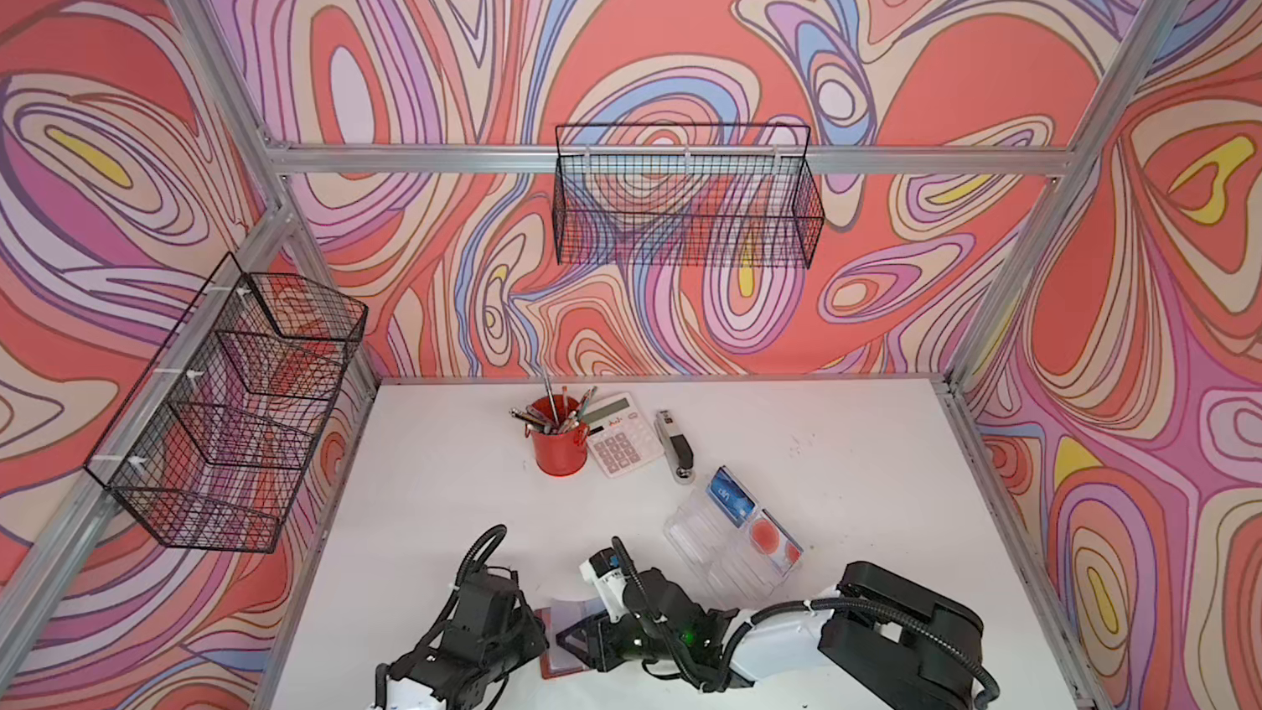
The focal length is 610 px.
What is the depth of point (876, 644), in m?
0.506
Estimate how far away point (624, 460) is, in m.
1.093
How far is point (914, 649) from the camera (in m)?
0.505
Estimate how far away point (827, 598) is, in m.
0.566
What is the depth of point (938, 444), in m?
1.153
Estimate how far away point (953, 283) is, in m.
1.128
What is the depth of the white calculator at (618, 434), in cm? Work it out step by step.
Physical span: about 16.0 cm
Edges: (599, 396), (637, 471)
Apparent span = sqrt((637 - 599)^2 + (471 - 396)^2) = 84 px
Distance from the camera = focal length * physical span / apparent span = 610 * 16.0 / 84 = 116.2 cm
